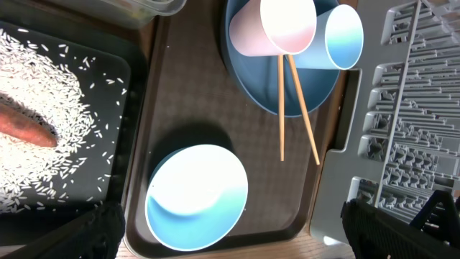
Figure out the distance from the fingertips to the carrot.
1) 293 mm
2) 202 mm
2)
